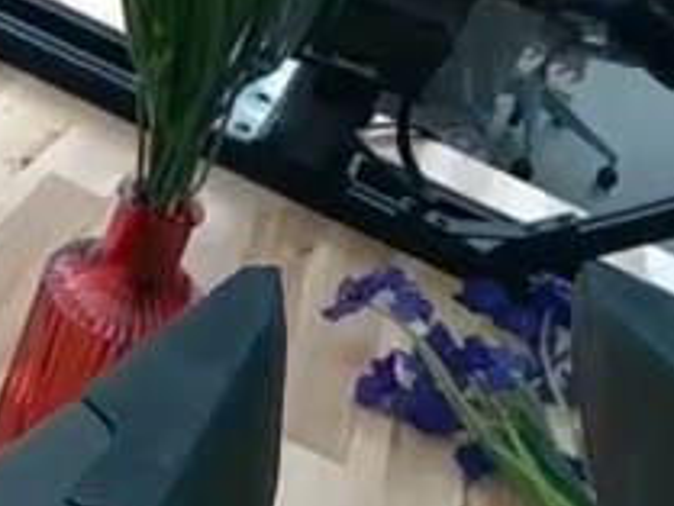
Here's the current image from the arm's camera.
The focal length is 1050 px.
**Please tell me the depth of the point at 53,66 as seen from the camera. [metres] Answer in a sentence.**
The z-distance from the camera to the point at 53,66 is 0.631 metres.

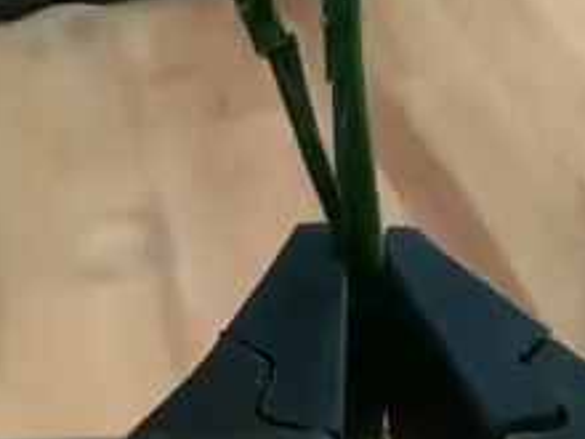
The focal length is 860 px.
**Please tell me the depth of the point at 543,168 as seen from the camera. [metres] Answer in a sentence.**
The z-distance from the camera to the point at 543,168 is 0.528 metres.

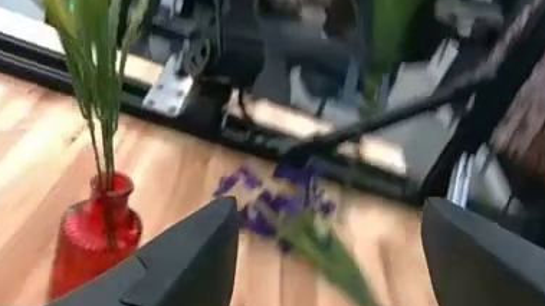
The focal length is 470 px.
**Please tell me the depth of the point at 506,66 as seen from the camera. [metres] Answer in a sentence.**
The z-distance from the camera to the point at 506,66 is 0.578 metres.

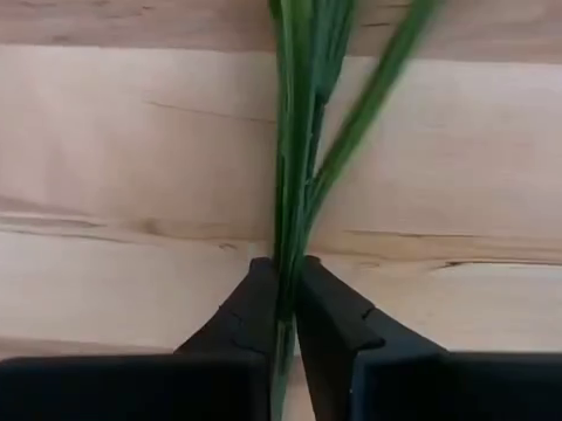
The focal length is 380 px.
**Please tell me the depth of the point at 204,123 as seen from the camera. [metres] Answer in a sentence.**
The z-distance from the camera to the point at 204,123 is 0.089 metres.

